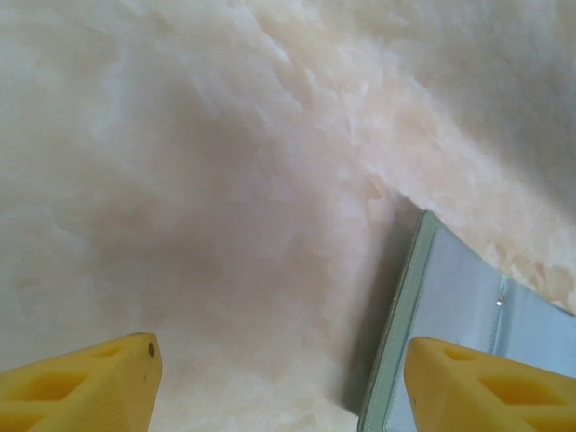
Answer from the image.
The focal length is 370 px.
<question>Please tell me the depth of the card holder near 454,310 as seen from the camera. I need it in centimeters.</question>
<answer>Approx. 18.1 centimeters</answer>
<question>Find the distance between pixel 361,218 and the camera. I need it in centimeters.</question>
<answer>Approx. 17.9 centimeters</answer>
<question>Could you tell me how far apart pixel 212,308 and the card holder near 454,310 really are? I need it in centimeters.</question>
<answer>Approx. 11.9 centimeters</answer>
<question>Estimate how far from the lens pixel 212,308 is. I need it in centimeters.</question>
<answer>Approx. 14.3 centimeters</answer>
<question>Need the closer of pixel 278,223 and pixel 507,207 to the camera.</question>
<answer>Pixel 278,223</answer>
